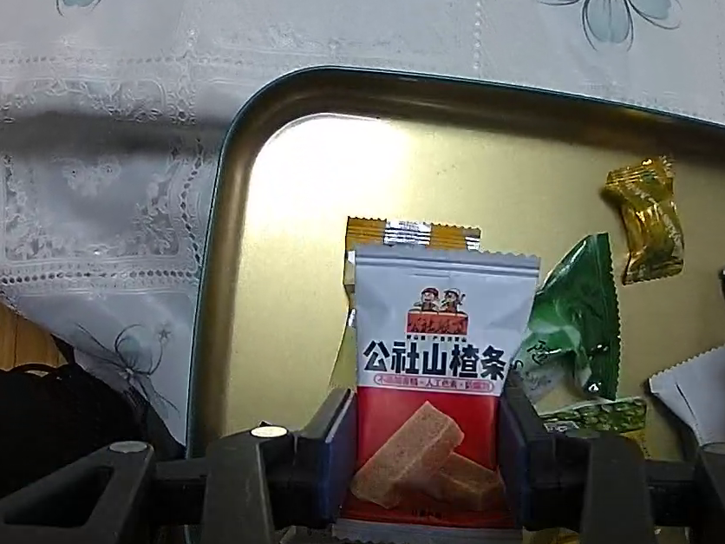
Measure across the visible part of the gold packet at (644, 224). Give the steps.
Actual size ~ 4.9 cm
Opposite edges: (634, 164), (654, 279)
Size in the image = sqrt((654 - 634)**2 + (279 - 164)**2) = 117 px
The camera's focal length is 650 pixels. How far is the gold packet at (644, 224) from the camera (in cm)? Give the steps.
Depth = focal length * actual size / size in the image = 650 * 4.9 / 117 = 27.2 cm
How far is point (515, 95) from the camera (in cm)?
24.0
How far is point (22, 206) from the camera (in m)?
0.295
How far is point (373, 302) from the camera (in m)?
0.160
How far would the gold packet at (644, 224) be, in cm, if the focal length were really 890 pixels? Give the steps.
Depth = focal length * actual size / size in the image = 890 * 4.9 / 117 = 37.3 cm
